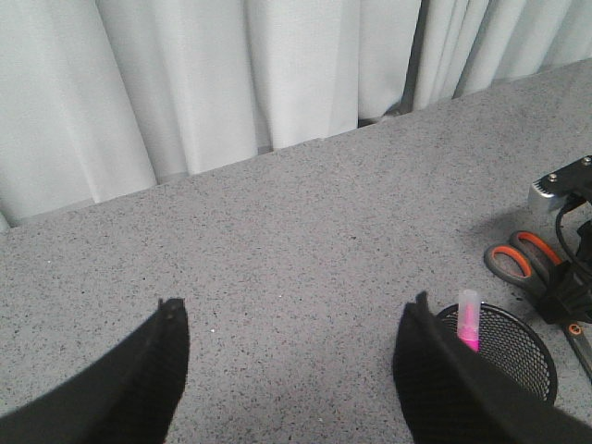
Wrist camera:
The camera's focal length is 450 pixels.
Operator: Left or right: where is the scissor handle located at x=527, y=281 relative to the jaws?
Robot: right
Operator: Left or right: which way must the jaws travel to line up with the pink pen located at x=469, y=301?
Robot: right
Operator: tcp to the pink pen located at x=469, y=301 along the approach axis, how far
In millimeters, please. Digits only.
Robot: 191
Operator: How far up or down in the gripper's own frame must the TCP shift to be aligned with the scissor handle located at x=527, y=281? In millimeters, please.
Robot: down: 170
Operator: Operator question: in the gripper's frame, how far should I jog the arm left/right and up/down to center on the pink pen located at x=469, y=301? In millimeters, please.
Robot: right: 130, then down: 113
